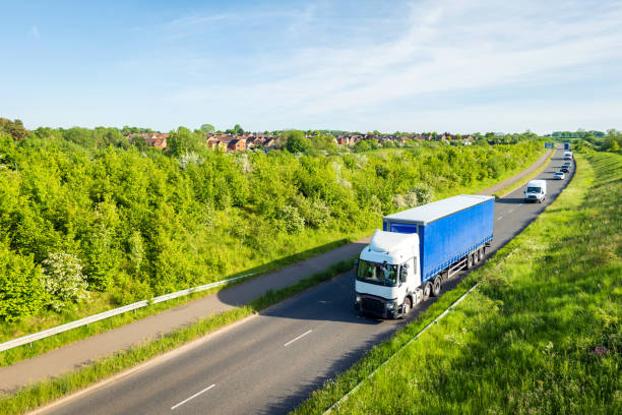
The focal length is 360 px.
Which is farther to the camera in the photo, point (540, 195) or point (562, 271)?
point (540, 195)

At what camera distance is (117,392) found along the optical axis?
10164mm

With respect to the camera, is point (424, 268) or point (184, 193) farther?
point (184, 193)

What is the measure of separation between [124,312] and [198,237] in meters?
7.30

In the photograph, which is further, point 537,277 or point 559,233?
point 559,233

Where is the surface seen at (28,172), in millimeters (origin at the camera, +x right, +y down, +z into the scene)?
(-13365, -1662, 16922)

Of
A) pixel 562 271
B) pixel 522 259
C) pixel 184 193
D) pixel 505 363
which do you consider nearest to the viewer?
pixel 505 363

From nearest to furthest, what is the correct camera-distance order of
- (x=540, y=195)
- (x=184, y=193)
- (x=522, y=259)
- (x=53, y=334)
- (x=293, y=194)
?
(x=53, y=334)
(x=522, y=259)
(x=184, y=193)
(x=293, y=194)
(x=540, y=195)

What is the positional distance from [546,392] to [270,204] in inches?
768

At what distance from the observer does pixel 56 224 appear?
15570 millimetres

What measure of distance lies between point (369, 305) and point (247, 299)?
5791 millimetres

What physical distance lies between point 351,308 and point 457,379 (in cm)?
675

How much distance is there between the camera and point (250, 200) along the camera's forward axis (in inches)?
1126

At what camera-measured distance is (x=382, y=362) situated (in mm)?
10273

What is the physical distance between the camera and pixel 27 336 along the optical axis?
1198 centimetres

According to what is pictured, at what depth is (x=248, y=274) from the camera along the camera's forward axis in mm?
19234

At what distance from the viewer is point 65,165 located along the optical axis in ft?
78.9

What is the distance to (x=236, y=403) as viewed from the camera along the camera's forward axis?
9508mm

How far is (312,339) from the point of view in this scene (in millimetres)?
12859

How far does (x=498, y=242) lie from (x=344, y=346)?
16842mm

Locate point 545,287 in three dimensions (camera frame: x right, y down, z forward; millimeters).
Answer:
(8938, 3044, 13625)

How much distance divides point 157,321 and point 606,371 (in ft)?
46.8

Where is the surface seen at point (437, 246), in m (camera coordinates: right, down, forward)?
(5.51, 1.70, 15.54)
